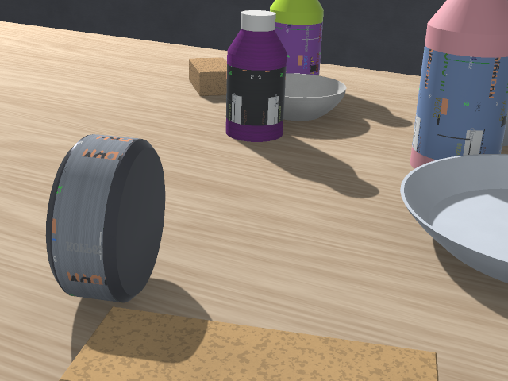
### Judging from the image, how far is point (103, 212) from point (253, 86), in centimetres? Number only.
30.2

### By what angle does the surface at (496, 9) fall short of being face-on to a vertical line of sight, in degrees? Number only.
56

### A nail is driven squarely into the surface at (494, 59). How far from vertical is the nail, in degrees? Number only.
89

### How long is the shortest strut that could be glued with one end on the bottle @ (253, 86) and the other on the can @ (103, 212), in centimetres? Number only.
22.2

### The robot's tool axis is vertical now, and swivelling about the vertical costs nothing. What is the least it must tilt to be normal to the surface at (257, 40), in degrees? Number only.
58

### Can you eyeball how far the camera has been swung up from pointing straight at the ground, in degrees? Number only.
67

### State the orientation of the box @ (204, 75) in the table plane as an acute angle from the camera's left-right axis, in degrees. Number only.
76

